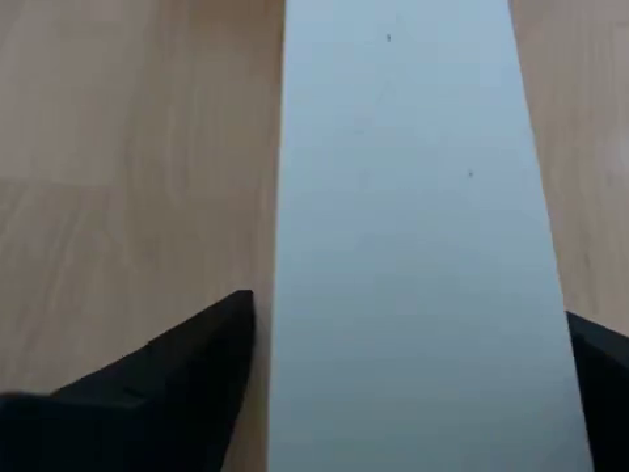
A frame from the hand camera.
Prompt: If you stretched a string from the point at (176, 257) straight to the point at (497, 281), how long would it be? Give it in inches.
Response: That's roughly 3.2in.

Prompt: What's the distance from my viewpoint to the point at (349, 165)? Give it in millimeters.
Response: 82mm or so.

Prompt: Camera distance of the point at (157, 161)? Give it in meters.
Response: Somewhere near 0.129m.

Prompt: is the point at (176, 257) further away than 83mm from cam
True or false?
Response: True.

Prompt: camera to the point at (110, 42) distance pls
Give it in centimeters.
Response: Around 14.9cm.

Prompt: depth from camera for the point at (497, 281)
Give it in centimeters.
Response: 7.3cm from the camera.

